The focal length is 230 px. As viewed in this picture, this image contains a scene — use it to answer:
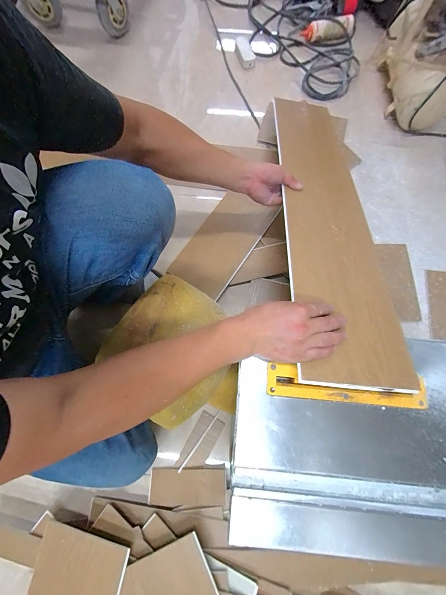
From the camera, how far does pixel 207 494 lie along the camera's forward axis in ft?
1.765

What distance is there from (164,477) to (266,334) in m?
0.501

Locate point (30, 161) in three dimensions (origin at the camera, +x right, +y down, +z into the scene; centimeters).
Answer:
(-20.8, -14.6, 25.1)

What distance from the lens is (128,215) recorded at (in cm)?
27.7

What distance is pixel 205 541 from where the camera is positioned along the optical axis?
0.499 m

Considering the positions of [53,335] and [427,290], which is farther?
[427,290]

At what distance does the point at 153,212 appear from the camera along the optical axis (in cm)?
29.3

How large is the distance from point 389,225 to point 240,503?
0.853 metres

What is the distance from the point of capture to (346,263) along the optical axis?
0.448 m

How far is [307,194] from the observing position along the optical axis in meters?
0.533

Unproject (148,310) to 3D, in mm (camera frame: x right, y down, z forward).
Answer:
(-141, 24, 438)

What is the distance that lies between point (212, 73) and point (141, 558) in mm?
1566

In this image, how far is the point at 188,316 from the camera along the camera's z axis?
431 mm

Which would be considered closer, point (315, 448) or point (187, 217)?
point (315, 448)

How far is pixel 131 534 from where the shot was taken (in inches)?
19.78

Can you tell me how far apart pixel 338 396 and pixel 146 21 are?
185.6 centimetres

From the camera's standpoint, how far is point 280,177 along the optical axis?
0.511 m

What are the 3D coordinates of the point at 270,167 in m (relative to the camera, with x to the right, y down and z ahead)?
(0.103, -0.281, 0.505)

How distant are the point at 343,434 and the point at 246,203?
2.018 ft

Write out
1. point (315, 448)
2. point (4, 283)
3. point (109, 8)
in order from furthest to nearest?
point (109, 8), point (315, 448), point (4, 283)

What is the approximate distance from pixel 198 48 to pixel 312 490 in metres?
1.556

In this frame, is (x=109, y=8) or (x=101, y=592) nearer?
(x=101, y=592)

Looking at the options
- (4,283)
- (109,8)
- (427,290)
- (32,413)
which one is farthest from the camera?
(109,8)
